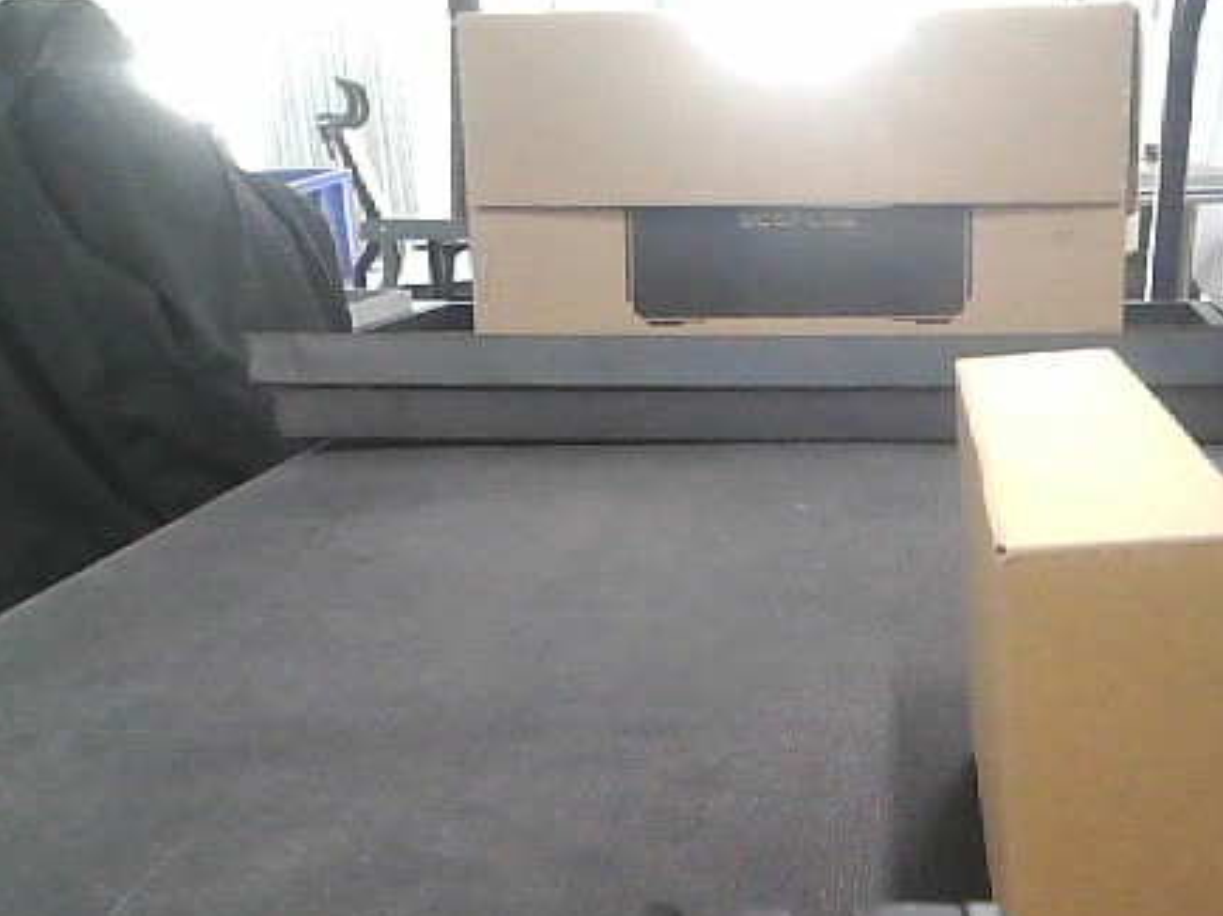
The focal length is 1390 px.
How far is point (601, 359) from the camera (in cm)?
101.1
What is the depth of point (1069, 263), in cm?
99.6
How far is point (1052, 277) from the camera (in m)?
1.00
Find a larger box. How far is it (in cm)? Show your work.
Position in the image: (801, 170)
Edges: (472, 169), (1134, 169)
Apparent size = 1134 − 472 = 662 px
Actual size ≈ 46.6 cm
Depth = focal length × actual size ÷ apparent size = 1390 × 46.6 ÷ 662 = 97.8 cm
